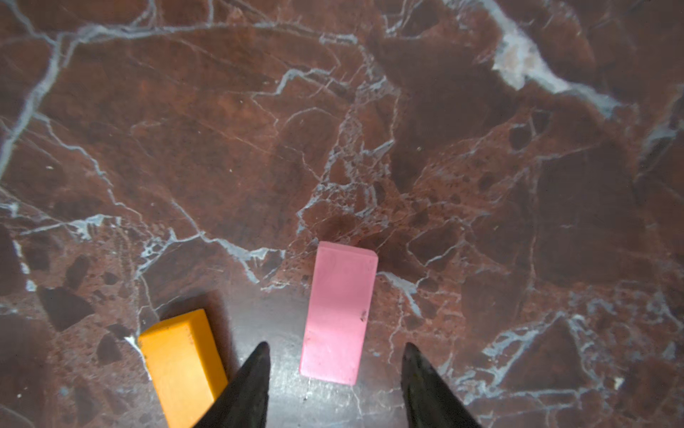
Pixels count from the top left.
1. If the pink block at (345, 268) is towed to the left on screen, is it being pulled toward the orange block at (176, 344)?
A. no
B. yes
B. yes
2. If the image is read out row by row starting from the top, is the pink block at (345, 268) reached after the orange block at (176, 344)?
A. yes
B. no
B. no
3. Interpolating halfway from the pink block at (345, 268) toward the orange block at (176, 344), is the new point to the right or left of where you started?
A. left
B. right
A. left
